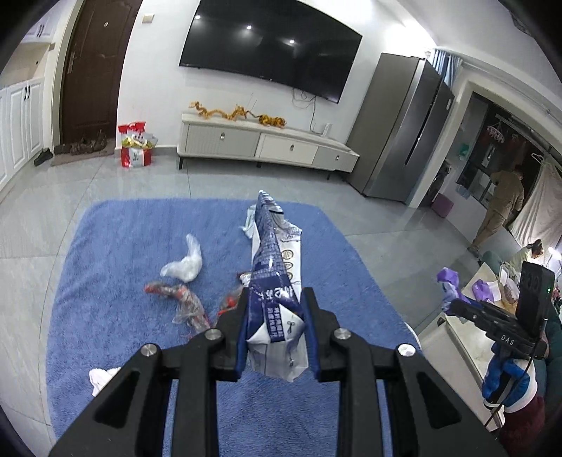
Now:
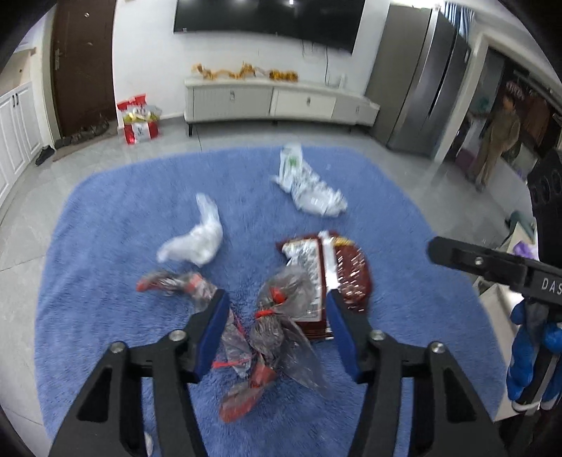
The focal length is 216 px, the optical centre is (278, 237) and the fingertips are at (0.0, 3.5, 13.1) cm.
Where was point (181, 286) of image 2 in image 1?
[173, 293]
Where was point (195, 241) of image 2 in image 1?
[184, 266]
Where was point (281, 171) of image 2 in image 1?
[247, 223]
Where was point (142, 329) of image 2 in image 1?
[143, 318]
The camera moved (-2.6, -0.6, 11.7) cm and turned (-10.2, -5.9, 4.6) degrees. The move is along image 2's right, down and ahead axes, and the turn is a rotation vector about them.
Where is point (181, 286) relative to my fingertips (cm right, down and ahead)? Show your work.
Match in image 1: (173, 293)
Lens distortion: too large to triangulate
Depth by eye ≈ 17.4 cm
Right of the camera ≈ -8.6 cm
Down from the camera ≈ 4.4 cm
Offset = (right, down, depth) - fingertips = (-8.6, 4.4, 17.4) - (0.0, 3.5, 13.1) = (-8.6, 0.9, 4.3) cm
Between the fingers? no
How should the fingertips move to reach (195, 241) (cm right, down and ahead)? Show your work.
Match in image 1: (184, 266)
Lens distortion: too large to triangulate
Depth by eye ≈ 19.1 cm
Right of the camera ≈ -7.7 cm
Down from the camera ≈ 0.4 cm
Offset = (right, down, depth) - fingertips = (-7.7, 0.4, 19.1) - (0.0, 3.5, 13.1) = (-7.7, -3.1, 6.0) cm
Between the fingers? no
